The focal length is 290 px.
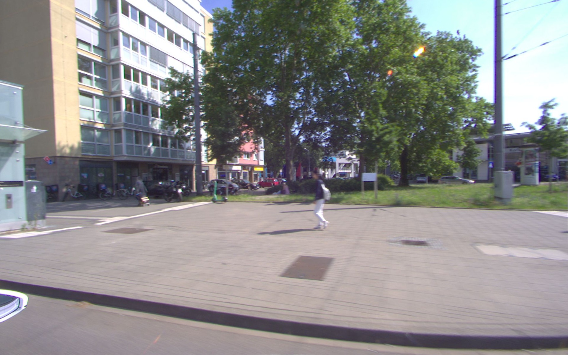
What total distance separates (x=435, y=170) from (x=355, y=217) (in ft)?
91.0

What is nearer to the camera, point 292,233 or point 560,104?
point 292,233

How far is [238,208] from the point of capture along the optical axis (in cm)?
1287

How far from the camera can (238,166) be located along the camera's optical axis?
1778 inches

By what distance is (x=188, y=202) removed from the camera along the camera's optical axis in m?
16.2

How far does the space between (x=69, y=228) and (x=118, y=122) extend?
19333mm

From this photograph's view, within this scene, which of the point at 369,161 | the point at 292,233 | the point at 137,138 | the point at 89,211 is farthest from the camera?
the point at 369,161

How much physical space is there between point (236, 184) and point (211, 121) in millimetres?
13430

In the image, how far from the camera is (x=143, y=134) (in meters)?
27.2

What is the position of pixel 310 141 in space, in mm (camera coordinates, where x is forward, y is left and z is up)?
(35490, -3151, 4878)

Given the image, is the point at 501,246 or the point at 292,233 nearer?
the point at 501,246

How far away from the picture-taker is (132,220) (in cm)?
1061

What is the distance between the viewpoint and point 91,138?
2413 cm

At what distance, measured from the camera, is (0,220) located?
27.3 ft

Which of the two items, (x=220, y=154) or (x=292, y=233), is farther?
(x=220, y=154)

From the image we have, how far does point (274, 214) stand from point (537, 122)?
17.9 m

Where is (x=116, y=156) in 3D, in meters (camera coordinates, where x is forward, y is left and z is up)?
(25.71, 14.86, 2.27)

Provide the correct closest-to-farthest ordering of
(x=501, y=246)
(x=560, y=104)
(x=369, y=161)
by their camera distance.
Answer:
(x=501, y=246), (x=560, y=104), (x=369, y=161)

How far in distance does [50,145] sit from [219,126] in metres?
13.8

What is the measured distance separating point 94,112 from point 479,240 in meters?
27.8

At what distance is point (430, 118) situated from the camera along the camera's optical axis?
29.3 meters

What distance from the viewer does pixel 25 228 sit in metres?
8.90

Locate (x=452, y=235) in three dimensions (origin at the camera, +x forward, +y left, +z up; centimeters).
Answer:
(721, -418, -126)
